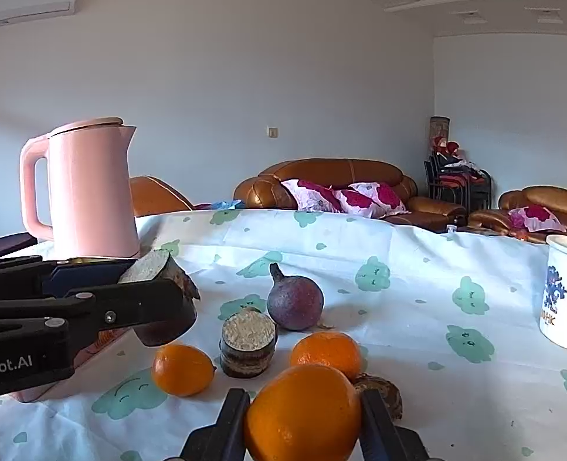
the cloth-covered table at 501,412 distance to camera (centimeters): 18
the pink kettle at 91,189 distance to camera (centimeters): 46
the spot at 149,281 distance to camera (centimeters): 15
the spot at 234,284 distance to camera (centimeters): 43
the spot at 550,153 distance to camera (centimeters): 324
the spot at 530,40 distance to camera (centimeters): 317
spatial distance the pink kettle at 91,189 to the cloth-covered table at 501,412 (centimeters): 54
